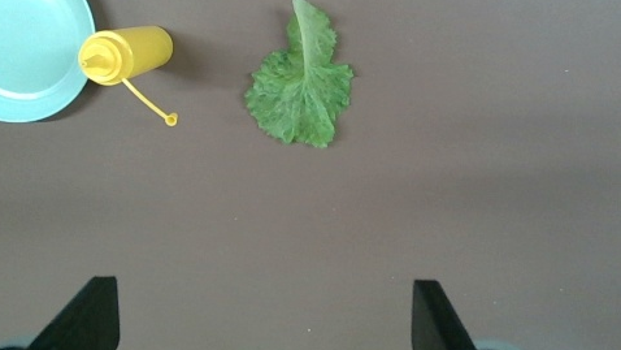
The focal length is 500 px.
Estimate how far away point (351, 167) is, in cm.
60.2
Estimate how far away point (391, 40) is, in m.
0.571
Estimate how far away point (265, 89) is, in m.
0.575
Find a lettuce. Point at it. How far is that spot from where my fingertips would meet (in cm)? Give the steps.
Where the fingertips would meet: pixel (270, 292), depth ≈ 16.4 cm
Lettuce: pixel (302, 82), depth ≈ 56.5 cm
Ahead = object depth - fingertip depth = 56.5 - 16.4 = 40.1 cm
Right of the fingertips ≈ 0.9 cm
Down from the fingertips ≈ -8.9 cm
Straight-line distance = √(ahead² + right² + down²) = √(40.1² + 0.9² + (-8.9)²) = 41.1 cm
